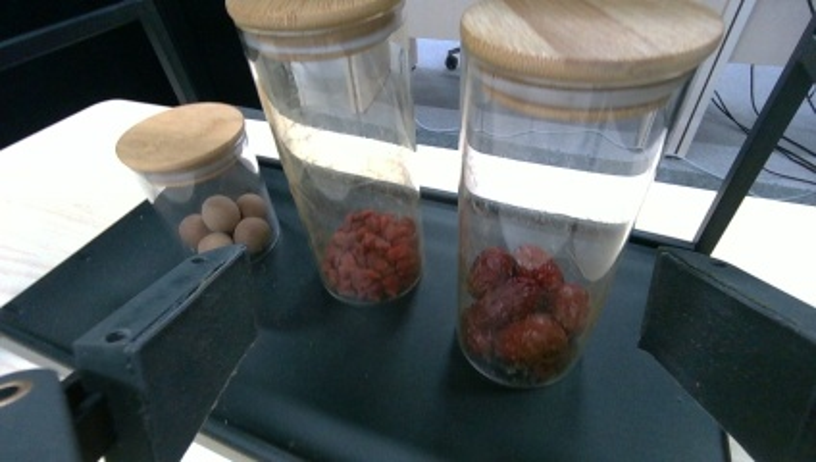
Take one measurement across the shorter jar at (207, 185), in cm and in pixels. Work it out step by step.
Real span ≈ 5.9 cm
Opposite edges: (153, 204), (257, 169)
Apparent span = √((257 - 153)² + (204 - 169)²) = 110 px
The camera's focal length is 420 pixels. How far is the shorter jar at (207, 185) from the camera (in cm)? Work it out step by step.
Depth = focal length · real span / apparent span = 420 · 5.9 / 110 = 22.5 cm
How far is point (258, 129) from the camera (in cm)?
42.9
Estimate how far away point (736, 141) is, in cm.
143.4
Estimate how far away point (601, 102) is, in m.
0.102
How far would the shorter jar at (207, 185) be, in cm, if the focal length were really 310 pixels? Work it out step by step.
Depth = focal length · real span / apparent span = 310 · 5.9 / 110 = 16.6 cm
